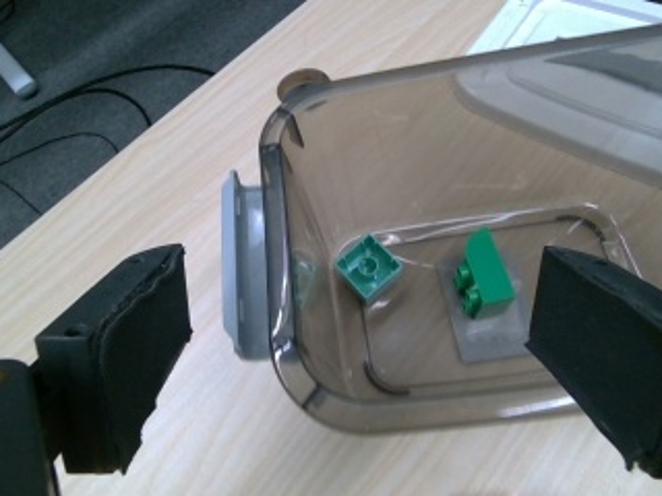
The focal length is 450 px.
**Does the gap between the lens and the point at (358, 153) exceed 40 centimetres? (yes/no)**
No.

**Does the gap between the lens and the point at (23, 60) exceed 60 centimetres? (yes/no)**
Yes.

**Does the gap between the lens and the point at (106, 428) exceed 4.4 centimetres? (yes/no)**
Yes.

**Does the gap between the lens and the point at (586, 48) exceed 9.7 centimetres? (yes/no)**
Yes.

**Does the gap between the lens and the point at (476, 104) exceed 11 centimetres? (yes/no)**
Yes.

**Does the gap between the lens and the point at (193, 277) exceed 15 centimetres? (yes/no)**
Yes.

